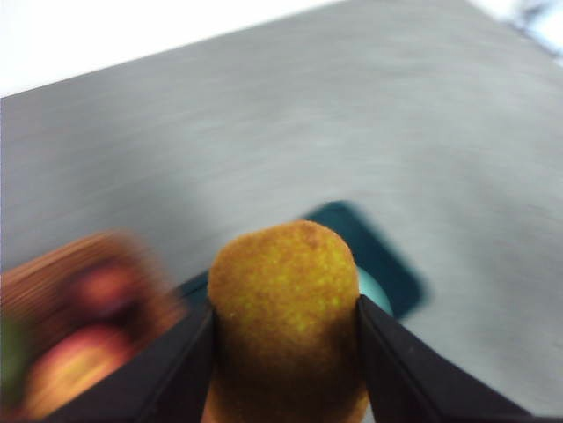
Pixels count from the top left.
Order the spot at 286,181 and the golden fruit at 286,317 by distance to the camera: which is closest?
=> the golden fruit at 286,317
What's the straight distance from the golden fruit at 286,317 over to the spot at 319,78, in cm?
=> about 60.3 centimeters
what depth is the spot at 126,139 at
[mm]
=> about 528 millimeters
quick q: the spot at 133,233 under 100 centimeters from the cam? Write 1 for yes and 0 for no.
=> 1
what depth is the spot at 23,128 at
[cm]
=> about 51.2 centimeters
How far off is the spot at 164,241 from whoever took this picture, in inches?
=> about 18.0 inches
